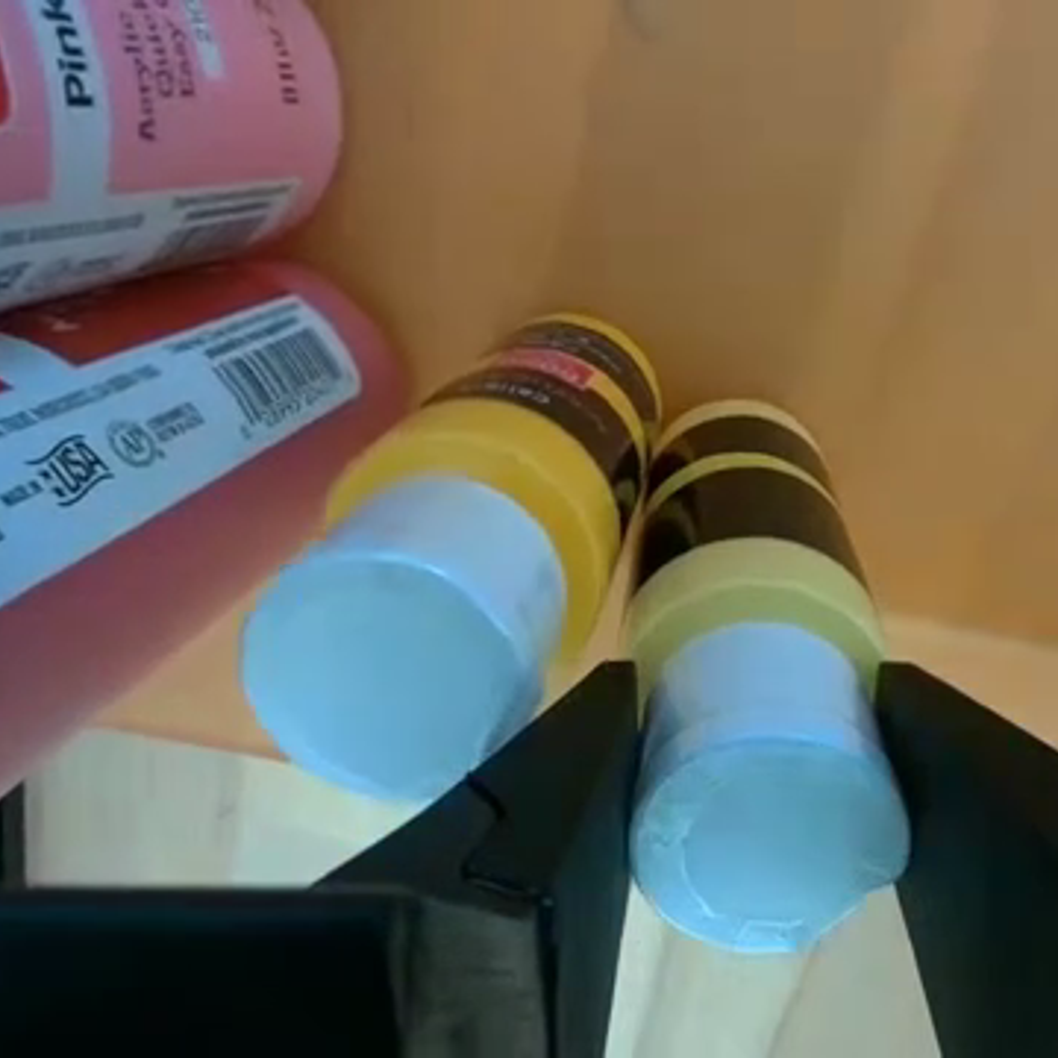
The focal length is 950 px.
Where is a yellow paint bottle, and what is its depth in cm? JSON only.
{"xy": [409, 630], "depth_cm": 8.6}
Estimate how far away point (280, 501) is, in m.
0.127
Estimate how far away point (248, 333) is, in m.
0.131
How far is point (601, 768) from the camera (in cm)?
7.7
